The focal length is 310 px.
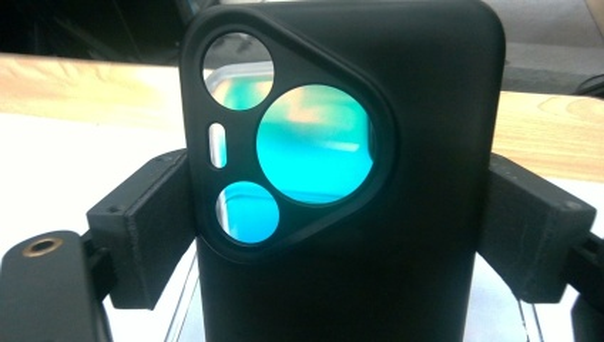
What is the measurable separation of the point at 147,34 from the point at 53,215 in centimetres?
124.5

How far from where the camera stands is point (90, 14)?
1118mm

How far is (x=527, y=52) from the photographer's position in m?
1.304

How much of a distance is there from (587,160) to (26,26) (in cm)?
158.9

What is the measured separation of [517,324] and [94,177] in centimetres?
26.6

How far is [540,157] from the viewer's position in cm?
22.8

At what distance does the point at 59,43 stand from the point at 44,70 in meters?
1.137

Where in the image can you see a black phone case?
(341, 185)

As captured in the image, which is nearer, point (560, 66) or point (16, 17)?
point (16, 17)

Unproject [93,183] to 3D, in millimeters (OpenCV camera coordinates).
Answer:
(-144, 9, 213)

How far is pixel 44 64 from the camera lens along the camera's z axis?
13.42 inches

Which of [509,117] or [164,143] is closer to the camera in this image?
[164,143]

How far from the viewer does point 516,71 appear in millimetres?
1244

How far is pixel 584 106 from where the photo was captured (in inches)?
9.82

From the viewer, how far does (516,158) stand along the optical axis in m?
0.228

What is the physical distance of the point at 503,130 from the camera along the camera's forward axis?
0.245 meters

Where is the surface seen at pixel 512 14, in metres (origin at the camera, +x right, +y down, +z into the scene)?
(0.969, -0.716, 1.413)

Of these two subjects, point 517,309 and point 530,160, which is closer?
point 517,309
